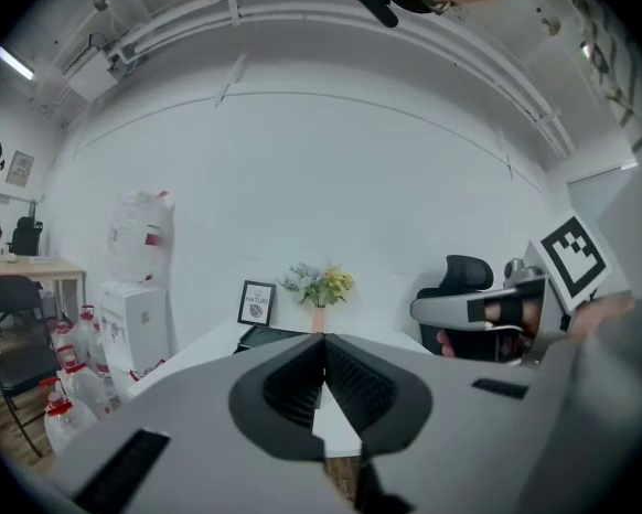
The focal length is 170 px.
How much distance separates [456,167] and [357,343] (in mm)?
1349

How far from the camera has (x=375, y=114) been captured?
2.747 feet

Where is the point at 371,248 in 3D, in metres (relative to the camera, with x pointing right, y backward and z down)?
(0.252, -0.815, -0.041)

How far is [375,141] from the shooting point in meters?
0.830

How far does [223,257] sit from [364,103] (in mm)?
1287

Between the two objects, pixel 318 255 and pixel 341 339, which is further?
pixel 318 255

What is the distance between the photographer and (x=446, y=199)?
0.847 metres

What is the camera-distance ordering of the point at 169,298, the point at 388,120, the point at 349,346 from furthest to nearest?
the point at 388,120 > the point at 169,298 > the point at 349,346

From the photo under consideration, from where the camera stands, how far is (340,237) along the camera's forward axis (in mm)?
808

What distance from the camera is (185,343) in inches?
28.99

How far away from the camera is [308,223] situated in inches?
31.53

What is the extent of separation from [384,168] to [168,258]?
52.26 inches

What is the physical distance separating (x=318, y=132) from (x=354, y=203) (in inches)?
18.62

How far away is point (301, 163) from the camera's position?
80.5 centimetres

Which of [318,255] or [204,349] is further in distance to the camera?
[318,255]

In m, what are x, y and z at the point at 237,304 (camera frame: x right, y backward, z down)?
(-0.417, -0.767, 0.243)

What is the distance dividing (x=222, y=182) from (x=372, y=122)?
958mm

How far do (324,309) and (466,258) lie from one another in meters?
0.786

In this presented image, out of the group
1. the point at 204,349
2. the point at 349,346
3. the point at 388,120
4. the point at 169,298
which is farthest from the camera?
the point at 388,120

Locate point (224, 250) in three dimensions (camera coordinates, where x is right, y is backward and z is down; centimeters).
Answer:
(-49.0, -77.4, -2.9)

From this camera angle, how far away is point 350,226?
2.662 feet

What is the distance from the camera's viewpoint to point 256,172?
792 mm
